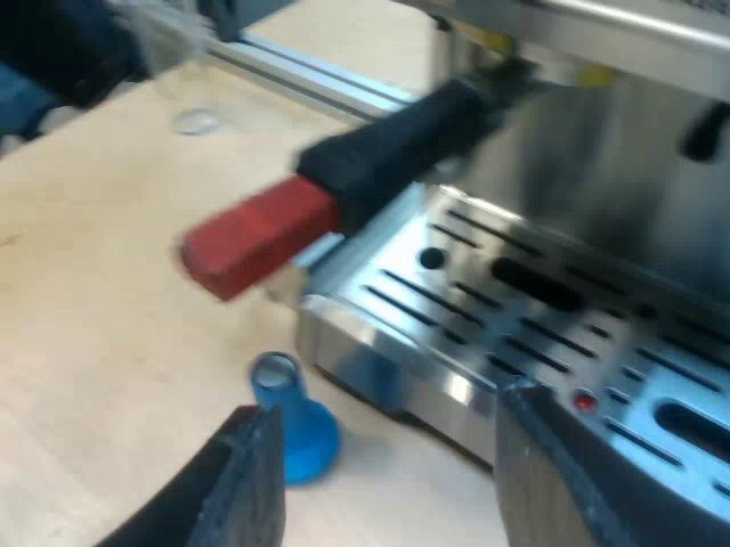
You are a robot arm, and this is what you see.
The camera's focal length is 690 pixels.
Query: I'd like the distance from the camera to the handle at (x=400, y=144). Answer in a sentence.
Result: The distance between the lens and the handle at (x=400, y=144) is 227 millimeters.
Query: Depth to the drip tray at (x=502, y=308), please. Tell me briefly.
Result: The depth of the drip tray at (x=502, y=308) is 369 millimeters.
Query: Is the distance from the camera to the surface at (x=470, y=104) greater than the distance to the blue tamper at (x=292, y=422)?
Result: no
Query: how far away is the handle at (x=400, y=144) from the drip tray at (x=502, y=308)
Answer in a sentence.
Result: The direct distance between the drip tray at (x=502, y=308) and the handle at (x=400, y=144) works out to 164 millimeters.
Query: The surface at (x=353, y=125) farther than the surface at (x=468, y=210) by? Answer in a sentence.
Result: The depth gap between the surface at (x=468, y=210) and the farther surface at (x=353, y=125) is 163 millimeters.
